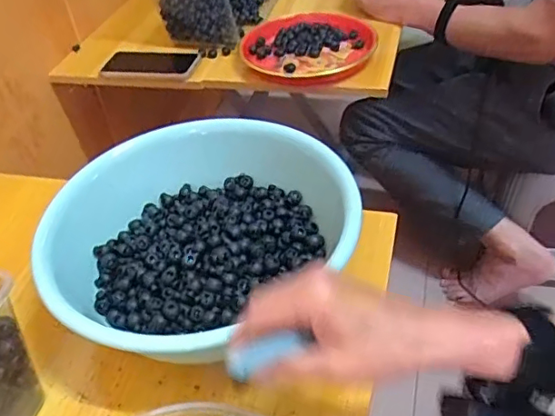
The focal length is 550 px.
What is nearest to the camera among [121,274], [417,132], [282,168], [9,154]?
[121,274]

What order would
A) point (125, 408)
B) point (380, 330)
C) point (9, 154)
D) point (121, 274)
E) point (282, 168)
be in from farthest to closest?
point (9, 154) → point (282, 168) → point (121, 274) → point (125, 408) → point (380, 330)

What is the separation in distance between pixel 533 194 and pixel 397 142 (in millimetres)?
261

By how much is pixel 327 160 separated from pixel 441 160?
0.54 m

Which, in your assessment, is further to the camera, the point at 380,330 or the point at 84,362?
the point at 84,362

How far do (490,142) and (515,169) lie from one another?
0.08m

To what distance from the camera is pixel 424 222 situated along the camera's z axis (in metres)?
1.06

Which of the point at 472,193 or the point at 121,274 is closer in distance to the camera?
the point at 121,274

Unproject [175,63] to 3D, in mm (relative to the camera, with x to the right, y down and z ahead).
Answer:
(-183, -260, 989)

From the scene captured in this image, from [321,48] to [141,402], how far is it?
65.3 cm

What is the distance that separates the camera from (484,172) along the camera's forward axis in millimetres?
1039

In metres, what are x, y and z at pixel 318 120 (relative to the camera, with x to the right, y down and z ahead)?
(0.096, -0.206, 1.304)

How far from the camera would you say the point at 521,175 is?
1016 millimetres

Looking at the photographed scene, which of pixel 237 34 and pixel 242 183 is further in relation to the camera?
pixel 237 34

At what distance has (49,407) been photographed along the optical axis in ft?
1.62

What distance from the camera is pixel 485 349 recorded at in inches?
13.00

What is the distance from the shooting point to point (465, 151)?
1.01 m

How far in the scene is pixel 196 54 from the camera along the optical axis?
37.70 inches

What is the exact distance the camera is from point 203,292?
0.52m

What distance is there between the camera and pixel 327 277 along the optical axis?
13.49 inches

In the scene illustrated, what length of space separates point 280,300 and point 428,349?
91 mm

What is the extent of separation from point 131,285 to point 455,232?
0.70 metres

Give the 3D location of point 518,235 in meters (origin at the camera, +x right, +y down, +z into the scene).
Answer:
(0.441, 0.051, 1.033)
